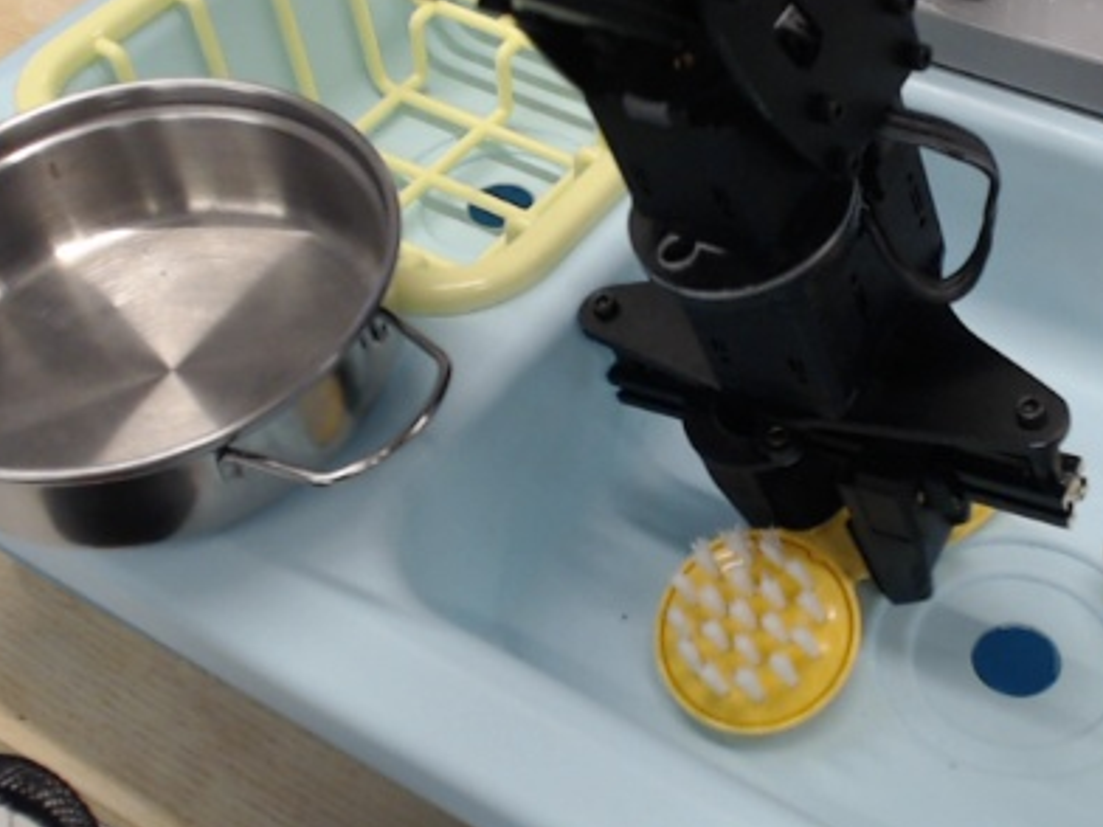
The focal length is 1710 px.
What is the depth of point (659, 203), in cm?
28.1
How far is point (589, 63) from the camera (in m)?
0.28
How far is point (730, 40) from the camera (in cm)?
23.5
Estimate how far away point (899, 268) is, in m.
0.32
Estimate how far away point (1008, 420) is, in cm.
30.1
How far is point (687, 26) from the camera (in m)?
0.23
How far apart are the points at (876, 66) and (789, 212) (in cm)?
2.7
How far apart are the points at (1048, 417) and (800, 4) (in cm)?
9.2
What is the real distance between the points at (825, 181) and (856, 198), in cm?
0.6
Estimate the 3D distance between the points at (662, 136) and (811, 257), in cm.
3.2
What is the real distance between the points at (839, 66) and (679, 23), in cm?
3.7
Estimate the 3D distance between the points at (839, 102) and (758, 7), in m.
0.03
